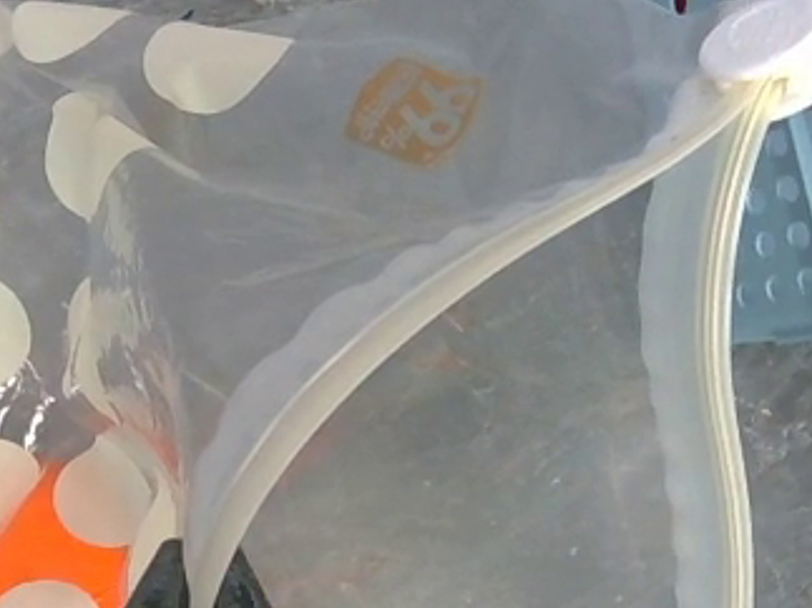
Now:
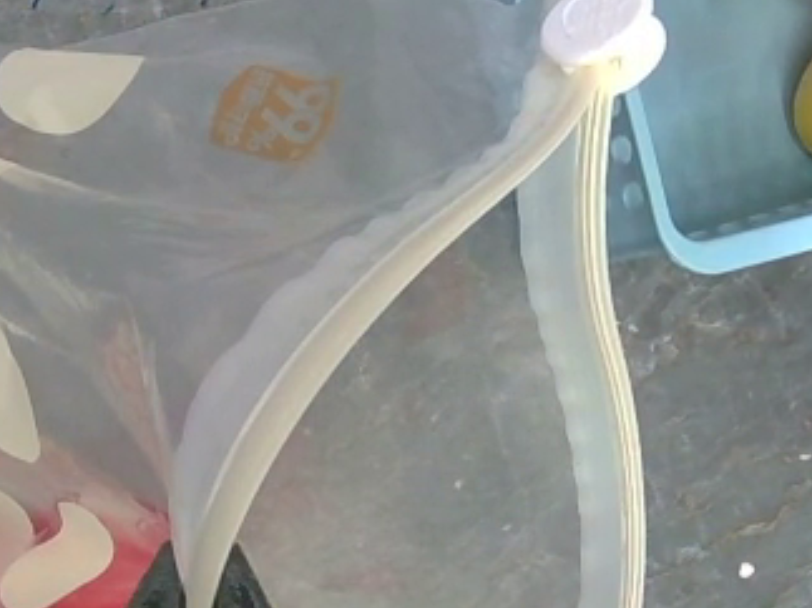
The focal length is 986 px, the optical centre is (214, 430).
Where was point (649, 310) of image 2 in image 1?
[785, 395]
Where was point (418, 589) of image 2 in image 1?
out of view
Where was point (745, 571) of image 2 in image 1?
out of view
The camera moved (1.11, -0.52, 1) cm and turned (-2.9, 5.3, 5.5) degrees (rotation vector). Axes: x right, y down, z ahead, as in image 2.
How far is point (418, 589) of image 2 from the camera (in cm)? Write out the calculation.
In image 1: out of view, so can't triangulate
Estimated depth ≈ 36.3 cm
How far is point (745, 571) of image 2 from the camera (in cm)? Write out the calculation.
In image 1: out of view, so can't triangulate
Estimated depth ≈ 39.9 cm
